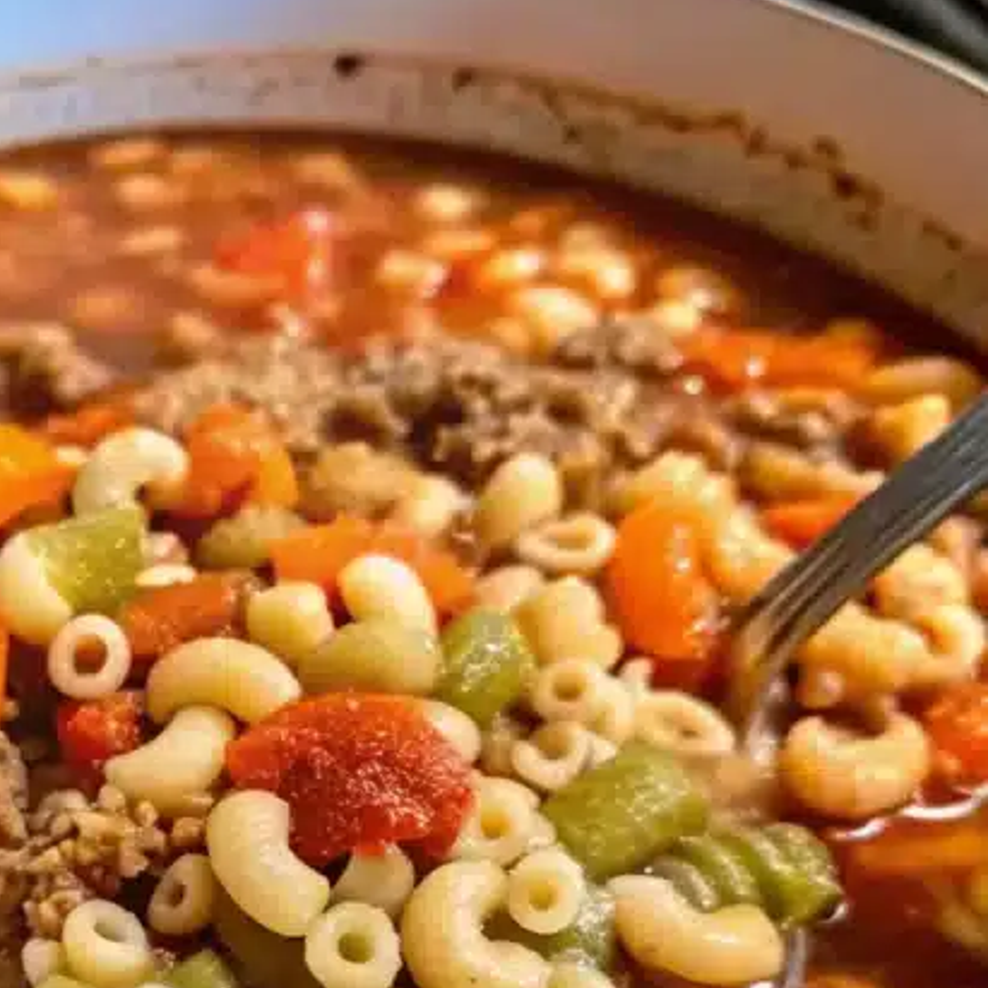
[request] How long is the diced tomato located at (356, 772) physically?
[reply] approx. 3.0 cm
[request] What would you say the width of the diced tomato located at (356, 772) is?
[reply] approx. 2.1 cm
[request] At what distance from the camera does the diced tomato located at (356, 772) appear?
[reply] approx. 38.8 cm
